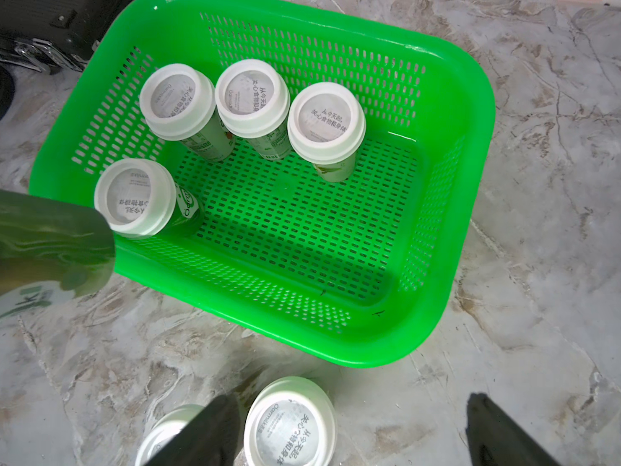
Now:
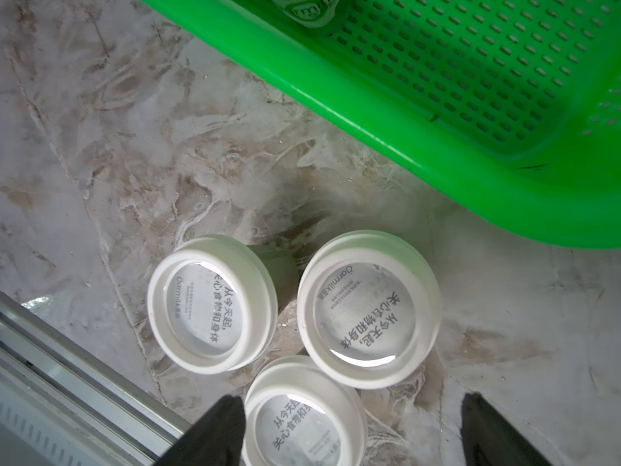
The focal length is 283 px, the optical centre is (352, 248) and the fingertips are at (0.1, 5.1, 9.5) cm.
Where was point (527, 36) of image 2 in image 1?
[362, 242]
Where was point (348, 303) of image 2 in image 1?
[278, 430]
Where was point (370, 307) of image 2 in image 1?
[292, 429]
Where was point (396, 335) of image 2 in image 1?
[312, 444]
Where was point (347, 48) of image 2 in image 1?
[265, 262]
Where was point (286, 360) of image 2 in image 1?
out of view
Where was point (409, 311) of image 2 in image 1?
[314, 424]
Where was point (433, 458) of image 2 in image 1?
out of view
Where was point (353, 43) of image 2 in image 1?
[269, 259]
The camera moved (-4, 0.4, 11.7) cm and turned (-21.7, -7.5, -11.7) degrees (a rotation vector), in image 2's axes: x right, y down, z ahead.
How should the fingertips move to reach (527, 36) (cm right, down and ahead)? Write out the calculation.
In image 1: (362, 242)
Lens distortion: small
Corrected for the turn = (362, 242) rotated by (21.7, 7.5, 11.7) degrees = (415, 135)
Disparity in x = 415 - 527 = -112 px
Pixels from centre = 415 - 352 = 63 px
Depth = (focal length * move right - pixels from centre * move ahead) / disparity = (283 * (-4) - 63 * 11.7) / (-112) = (-1132 - 737.1) / (-112) = -1869.1 / (-112) = 16.7 cm
Right of the camera ~ 10.4 cm
Down from the camera ~ -11.7 cm
Offset = (right, down, depth) - fingertips = (10.4, -11.7, 16.7) - (0.1, 5.1, 9.5) = (10.3, -16.8, 7.2) cm
Is that point where the fingertips would close? no
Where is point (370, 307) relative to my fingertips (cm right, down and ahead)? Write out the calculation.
In image 1: (292, 429)
Lens distortion: small
Corrected for the turn = (292, 429) rotated by (21.7, 7.5, 11.7) degrees = (316, 291)
Disparity in x = 316 - 370 = -54 px
Pixels from centre = 316 - 352 = -36 px
Depth = (focal length * move right - pixels from centre * move ahead) / disparity = (283 * (-4) - (-36) * 11.7) / (-54) = (-1132 - (-421.2)) / (-54) = -710.8 / (-54) = 13.2 cm
Right of the camera = (x - centre x) * depth / focal length = (370 - 352) * 13.2 / 283 = 0.8 cm
Down from the camera = (y - centre y) * depth / focal length = (307 - 248) * 13.2 / 283 = 2.8 cm
Offset = (right, down, depth) - fingertips = (0.8, 2.8, 13.2) - (0.1, 5.1, 9.5) = (0.7, -2.3, 3.7) cm
Is that point where the fingertips would close? no
